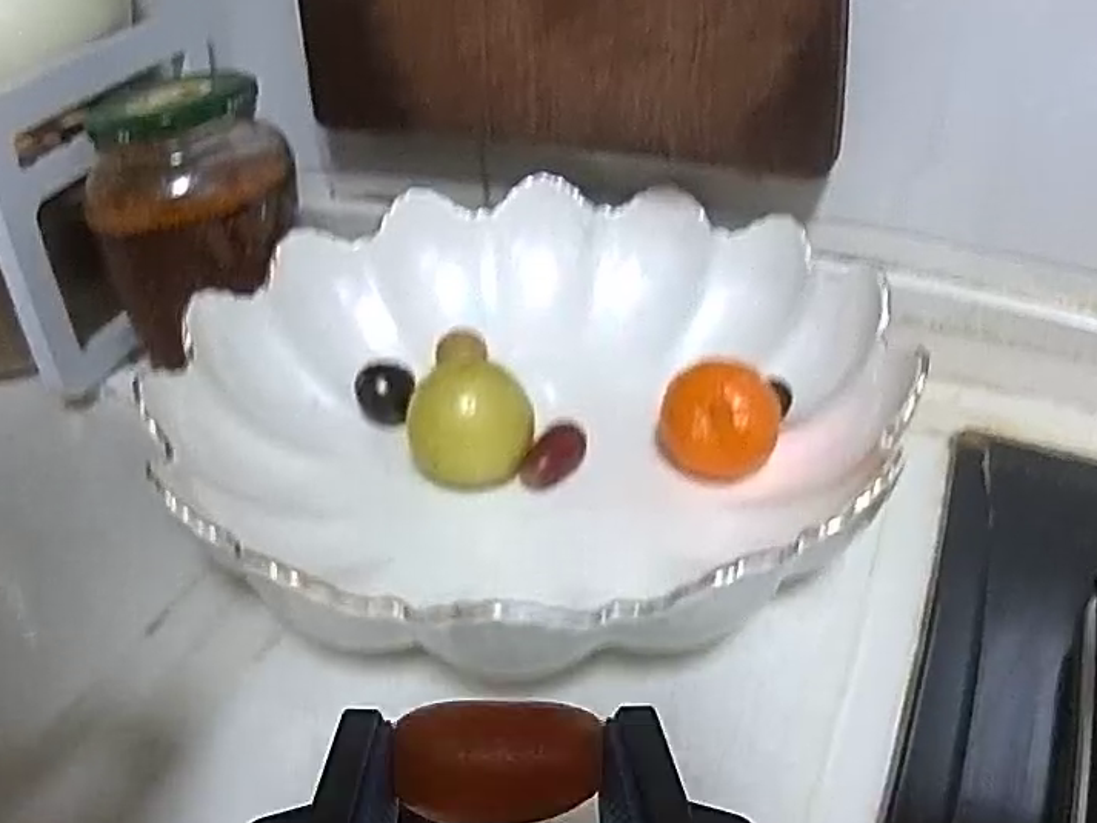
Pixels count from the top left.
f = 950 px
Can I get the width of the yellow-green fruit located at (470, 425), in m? I'd estimate 0.048 m.
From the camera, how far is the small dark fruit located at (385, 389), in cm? About 39.5 cm.
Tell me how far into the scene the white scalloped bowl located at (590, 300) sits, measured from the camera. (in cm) 44.5 cm.
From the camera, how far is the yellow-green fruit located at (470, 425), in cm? Roughly 34.6 cm.
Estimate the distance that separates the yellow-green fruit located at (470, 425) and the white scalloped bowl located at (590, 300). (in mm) Best guess: 131 mm.
